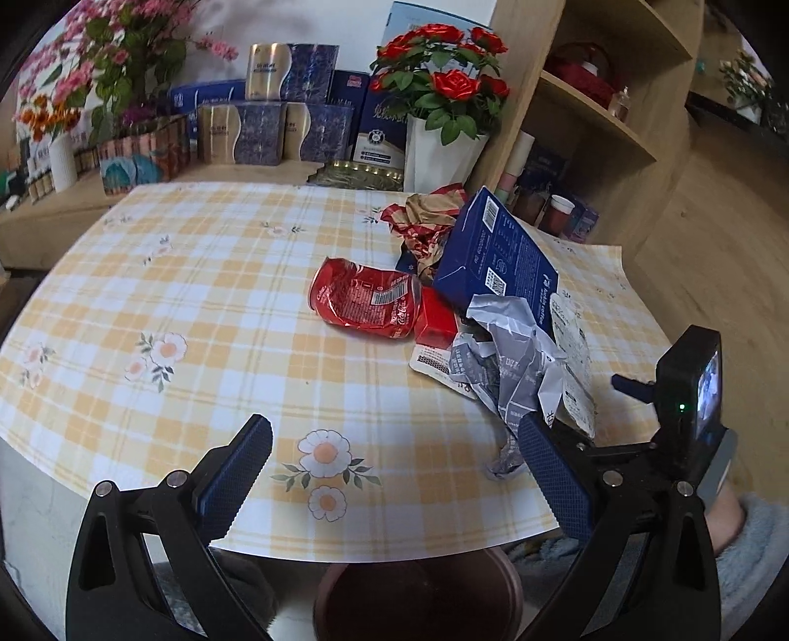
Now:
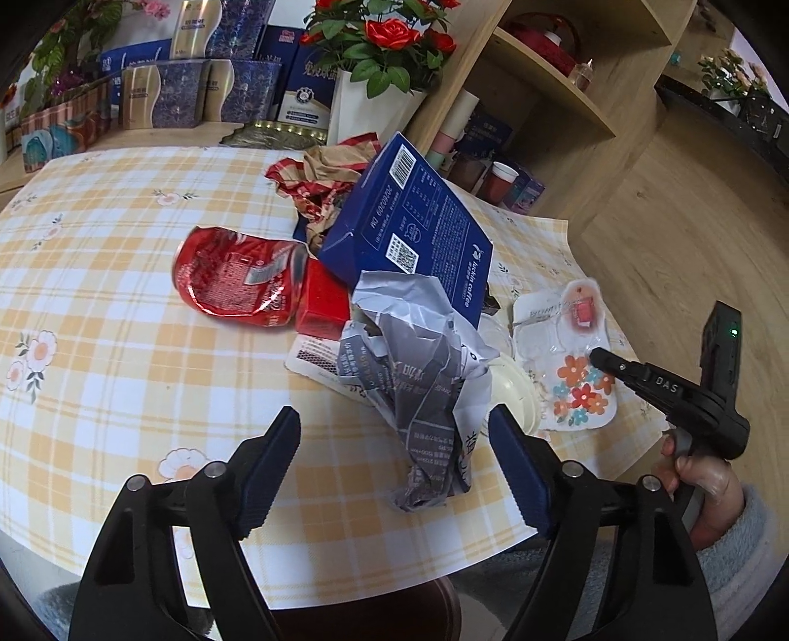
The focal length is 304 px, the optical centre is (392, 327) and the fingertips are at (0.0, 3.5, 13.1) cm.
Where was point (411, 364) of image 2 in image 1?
[511, 358]
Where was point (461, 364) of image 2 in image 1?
[541, 363]
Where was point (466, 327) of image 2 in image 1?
[544, 336]
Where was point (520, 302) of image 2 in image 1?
[582, 322]
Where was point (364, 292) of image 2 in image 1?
[474, 309]
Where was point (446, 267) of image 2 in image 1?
[525, 293]
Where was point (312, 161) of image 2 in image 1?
[414, 207]
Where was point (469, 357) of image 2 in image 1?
[546, 359]
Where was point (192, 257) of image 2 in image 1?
[330, 281]
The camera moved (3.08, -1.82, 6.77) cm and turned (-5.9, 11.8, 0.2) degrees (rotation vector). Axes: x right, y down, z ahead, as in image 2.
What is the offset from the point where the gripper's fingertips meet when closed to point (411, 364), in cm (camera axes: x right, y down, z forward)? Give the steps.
In image 1: (511, 358)
Lens distortion: small
Without the rotation = (511, 358) rotated by (5.9, -11.8, -0.2) degrees = (443, 325)
Shift in y = 325 − 364 = -39 px
Pixels from centre = 325 − 327 = -2 px
Depth = (focal length × move down − pixels from centre × move ahead) ÷ shift = (304 × (-1.82) − (-2) × 6.77) ÷ (-39) = (-553.28 − (-13.54)) ÷ (-39) = -539.74 ÷ (-39) = 13.8 cm
Right of the camera = (x − centre x) × depth ÷ focal length = (411 − 392) × 13.8 ÷ 304 = 0.9 cm
Down from the camera = (y − centre y) × depth ÷ focal length = (364 − 327) × 13.8 ÷ 304 = 1.7 cm
Offset = (right, down, depth) − fingertips = (0.9, 1.7, 13.8) − (0.0, 3.5, 13.1) = (0.9, -1.8, 0.7) cm
If I closed now, would that point be between the fingertips? maybe
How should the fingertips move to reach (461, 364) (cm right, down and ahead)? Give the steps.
In image 1: (541, 363)
Lens distortion: small
Without the rotation = (541, 363) rotated by (5.9, -11.8, -0.2) degrees = (469, 330)
Shift in y = 330 − 364 = -34 px
Pixels from centre = 330 − 327 = 3 px
Depth = (focal length × move down − pixels from centre × move ahead) ÷ shift = (304 × (-1.82) − 3 × 6.77) ÷ (-34) = (-553.28 − 20.31) ÷ (-34) = -573.59 ÷ (-34) = 16.9 cm
Right of the camera = (x − centre x) × depth ÷ focal length = (461 − 392) × 16.9 ÷ 304 = 3.8 cm
Down from the camera = (y − centre y) × depth ÷ focal length = (364 − 327) × 16.9 ÷ 304 = 2.1 cm
Offset = (right, down, depth) − fingertips = (3.8, 2.1, 16.9) − (0.0, 3.5, 13.1) = (3.8, -1.4, 3.8) cm
If I closed now, would that point be between the fingertips? no
